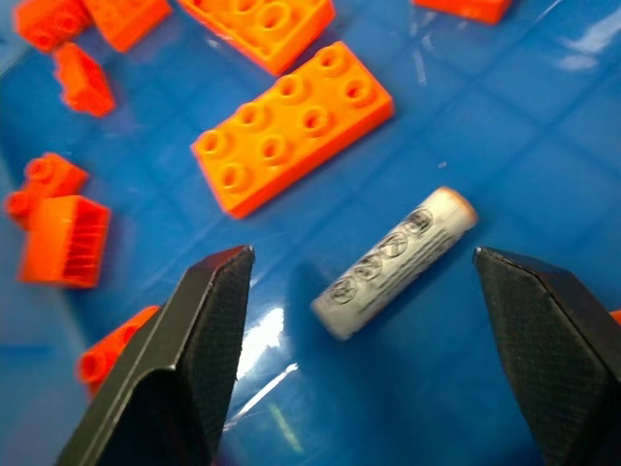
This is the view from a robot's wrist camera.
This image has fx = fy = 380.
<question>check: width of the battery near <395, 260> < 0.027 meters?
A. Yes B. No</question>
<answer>A.</answer>
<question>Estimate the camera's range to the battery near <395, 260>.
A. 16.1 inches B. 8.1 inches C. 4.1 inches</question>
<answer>C.</answer>
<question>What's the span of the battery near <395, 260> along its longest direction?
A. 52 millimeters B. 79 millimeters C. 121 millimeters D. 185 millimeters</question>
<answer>A.</answer>
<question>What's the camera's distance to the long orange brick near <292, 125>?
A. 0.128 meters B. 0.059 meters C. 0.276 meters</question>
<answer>A.</answer>
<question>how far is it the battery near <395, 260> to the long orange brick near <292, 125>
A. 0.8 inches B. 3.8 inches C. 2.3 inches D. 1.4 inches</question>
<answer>C.</answer>
